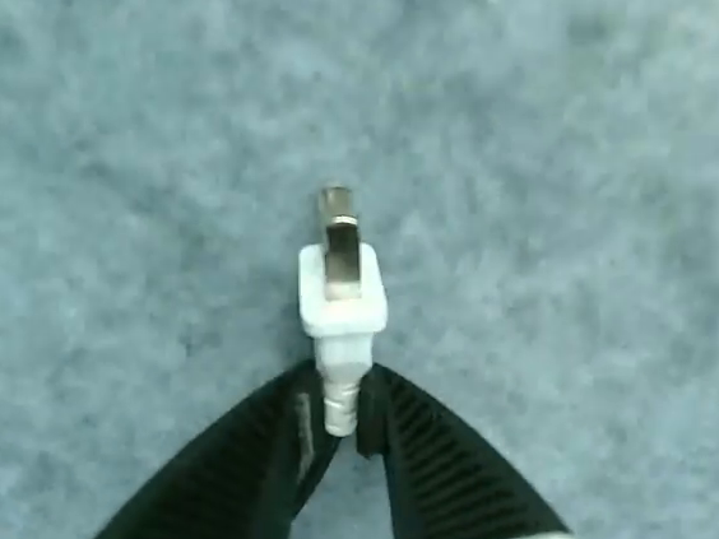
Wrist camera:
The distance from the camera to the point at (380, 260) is 11.1 centimeters.
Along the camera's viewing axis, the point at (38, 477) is 14.1 centimeters out.
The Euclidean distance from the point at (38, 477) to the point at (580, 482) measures 12.9 centimeters.
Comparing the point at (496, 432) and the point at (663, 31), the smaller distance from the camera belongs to the point at (663, 31).
